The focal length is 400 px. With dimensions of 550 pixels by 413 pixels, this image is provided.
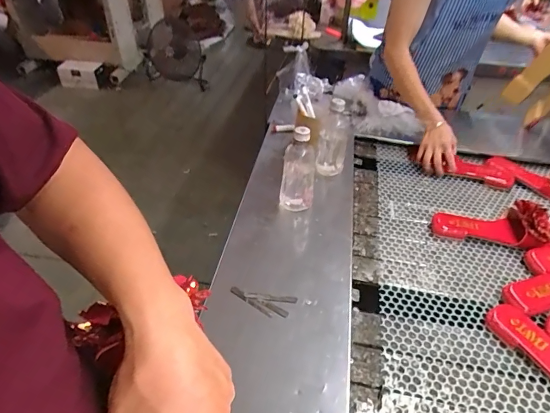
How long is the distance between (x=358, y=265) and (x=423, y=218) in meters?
0.226

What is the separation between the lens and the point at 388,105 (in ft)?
4.053

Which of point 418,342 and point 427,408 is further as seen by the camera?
point 418,342

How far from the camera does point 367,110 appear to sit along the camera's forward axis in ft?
3.927

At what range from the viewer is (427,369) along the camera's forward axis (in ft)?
1.959

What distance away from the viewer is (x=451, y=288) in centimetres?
72.4

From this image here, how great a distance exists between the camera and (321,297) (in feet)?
2.146

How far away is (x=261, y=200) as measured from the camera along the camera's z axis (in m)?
0.843

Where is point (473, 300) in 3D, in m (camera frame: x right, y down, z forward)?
(0.358, 0.169, 0.702)

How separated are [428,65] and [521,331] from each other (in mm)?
775

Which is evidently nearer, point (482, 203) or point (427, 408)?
point (427, 408)

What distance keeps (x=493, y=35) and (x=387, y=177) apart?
0.546 meters

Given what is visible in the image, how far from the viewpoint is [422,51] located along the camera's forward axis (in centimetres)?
109.4

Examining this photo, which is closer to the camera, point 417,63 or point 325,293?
point 325,293

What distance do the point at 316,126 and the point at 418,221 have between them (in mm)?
315

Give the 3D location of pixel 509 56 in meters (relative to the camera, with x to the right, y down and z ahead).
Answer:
(0.911, -0.583, 1.530)

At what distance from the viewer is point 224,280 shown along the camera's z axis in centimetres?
67.9

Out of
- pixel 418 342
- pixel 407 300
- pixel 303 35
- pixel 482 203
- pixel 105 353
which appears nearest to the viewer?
pixel 105 353

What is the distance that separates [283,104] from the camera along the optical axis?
125.5cm

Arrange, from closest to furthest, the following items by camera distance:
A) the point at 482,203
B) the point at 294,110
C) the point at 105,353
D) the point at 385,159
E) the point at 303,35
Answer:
1. the point at 105,353
2. the point at 482,203
3. the point at 385,159
4. the point at 294,110
5. the point at 303,35

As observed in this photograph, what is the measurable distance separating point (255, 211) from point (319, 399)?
394mm

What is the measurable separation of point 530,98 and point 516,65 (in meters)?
0.365

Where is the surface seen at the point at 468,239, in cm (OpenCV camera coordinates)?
(40.5, 6.8, 81.9)
